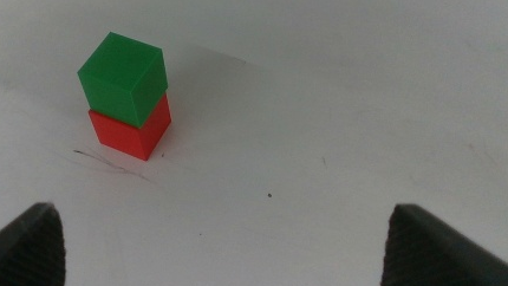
### If you measured straight from the red cube located at (132, 140) to the green cube located at (122, 72) with a ruler, what would you get?
Measured in 3D, the distance from the red cube located at (132, 140) to the green cube located at (122, 72) is 7.6 centimeters.

### Can you estimate how wide the green cube located at (122, 72) actually is?
Width-wise, the green cube located at (122, 72) comes in at 7.1 centimeters.

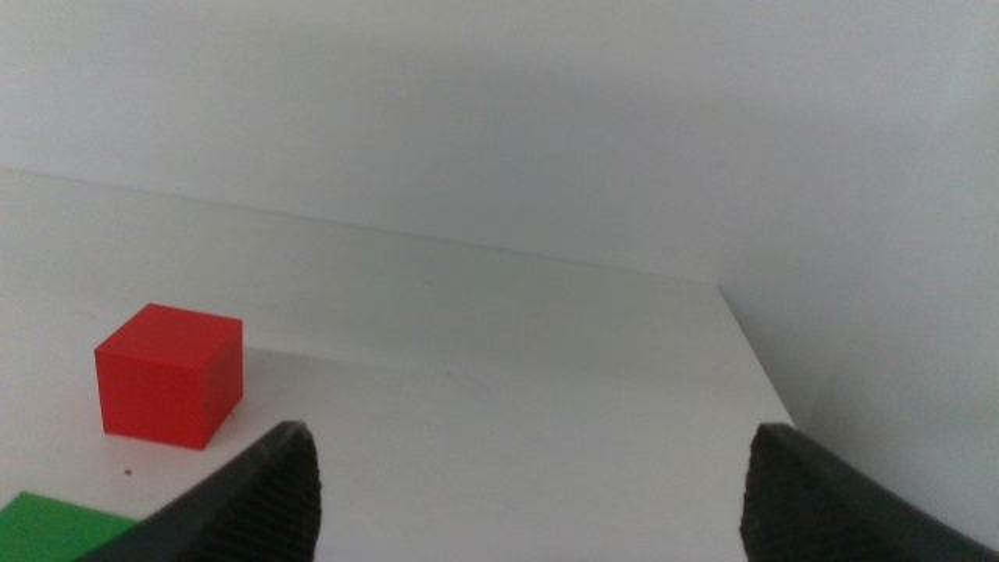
### Can you estimate how wide the red cube located at (167, 359) actually is?
Width-wise, the red cube located at (167, 359) comes in at 7.6 centimeters.

